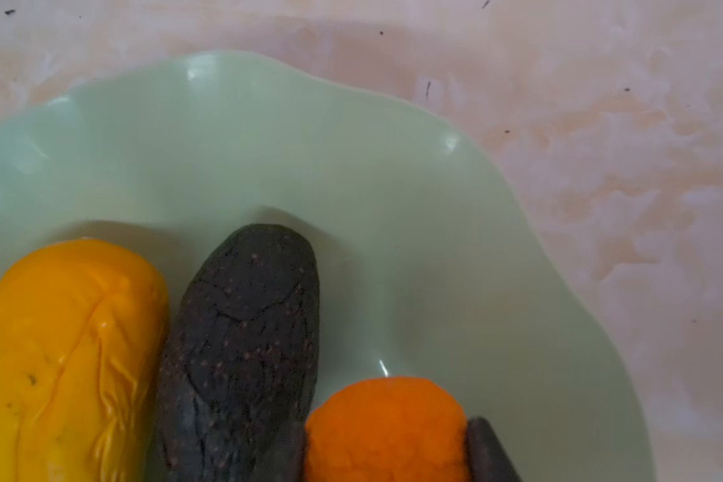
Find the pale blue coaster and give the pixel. I can't spot any pale blue coaster.
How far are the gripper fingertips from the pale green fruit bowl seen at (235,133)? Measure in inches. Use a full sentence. From the fingertips, the distance to the pale green fruit bowl seen at (235,133) comes to 3.5in.
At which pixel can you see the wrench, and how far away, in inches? I don't see any wrench in this image.
